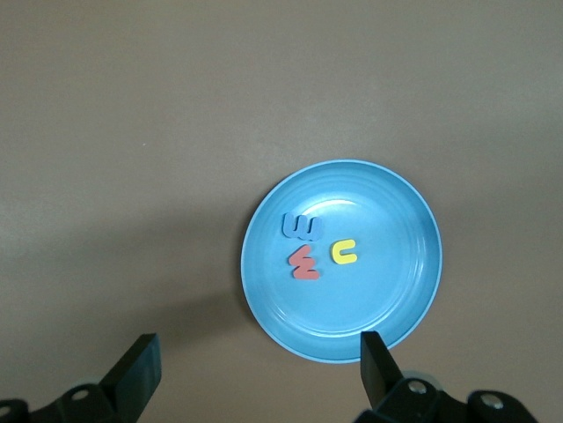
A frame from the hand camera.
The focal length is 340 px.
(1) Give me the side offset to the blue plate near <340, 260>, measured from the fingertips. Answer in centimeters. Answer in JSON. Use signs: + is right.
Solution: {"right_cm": 7}
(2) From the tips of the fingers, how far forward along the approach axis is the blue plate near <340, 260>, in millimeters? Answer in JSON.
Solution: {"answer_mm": 171}
